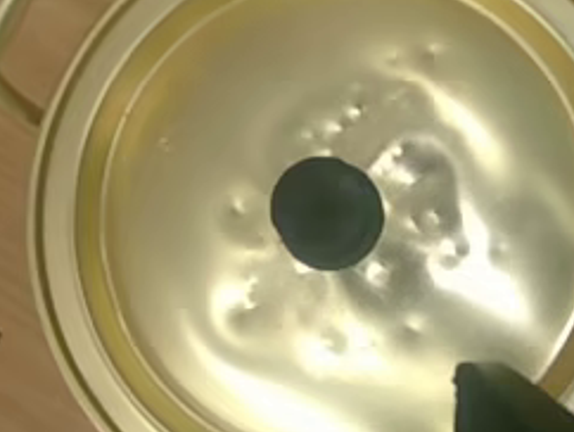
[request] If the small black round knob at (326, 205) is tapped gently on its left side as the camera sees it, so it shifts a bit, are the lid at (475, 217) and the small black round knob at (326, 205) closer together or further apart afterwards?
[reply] Closer together
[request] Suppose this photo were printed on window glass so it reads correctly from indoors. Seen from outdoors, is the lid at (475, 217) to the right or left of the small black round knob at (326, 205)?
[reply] Left
